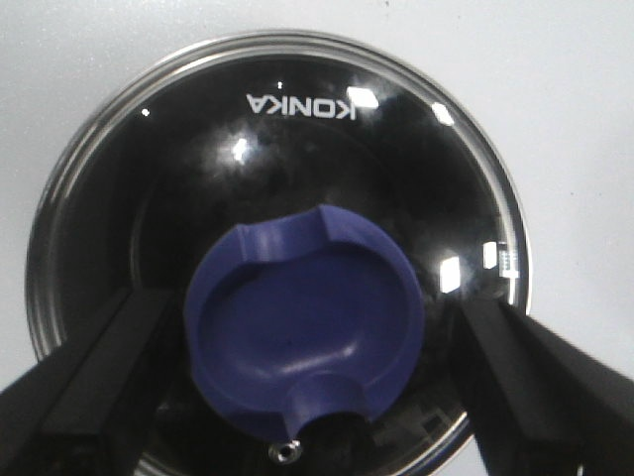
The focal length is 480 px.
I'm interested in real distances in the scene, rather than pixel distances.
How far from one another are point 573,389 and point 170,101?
13.7cm

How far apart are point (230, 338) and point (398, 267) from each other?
4.5 cm

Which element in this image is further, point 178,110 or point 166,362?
point 178,110

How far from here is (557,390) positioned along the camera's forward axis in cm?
8.1

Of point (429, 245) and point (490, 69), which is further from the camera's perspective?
point (490, 69)

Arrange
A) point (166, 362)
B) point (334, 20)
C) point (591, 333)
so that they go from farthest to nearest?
point (591, 333)
point (334, 20)
point (166, 362)

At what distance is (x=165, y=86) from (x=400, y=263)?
0.097 meters

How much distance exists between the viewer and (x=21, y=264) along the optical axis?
244mm

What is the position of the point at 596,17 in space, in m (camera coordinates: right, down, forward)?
(0.152, -0.108, 0.267)

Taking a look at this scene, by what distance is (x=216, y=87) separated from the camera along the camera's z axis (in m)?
0.160

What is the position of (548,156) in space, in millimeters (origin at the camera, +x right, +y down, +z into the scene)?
(126, -33, 268)

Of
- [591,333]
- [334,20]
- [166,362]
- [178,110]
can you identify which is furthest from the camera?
[591,333]

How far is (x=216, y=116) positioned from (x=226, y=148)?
0.036 feet

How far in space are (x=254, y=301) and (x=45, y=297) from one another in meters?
0.083

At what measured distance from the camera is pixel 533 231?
0.885ft

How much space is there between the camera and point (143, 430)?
8.9 centimetres

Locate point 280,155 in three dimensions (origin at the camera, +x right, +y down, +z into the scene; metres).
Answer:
(-0.012, -0.020, 0.159)

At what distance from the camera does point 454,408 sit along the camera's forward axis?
0.575 ft

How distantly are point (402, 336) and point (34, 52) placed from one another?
22.6 cm

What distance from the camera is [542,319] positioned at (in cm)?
27.3

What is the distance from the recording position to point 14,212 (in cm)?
24.1

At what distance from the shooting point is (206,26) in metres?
0.246

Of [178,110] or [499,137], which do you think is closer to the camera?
[178,110]
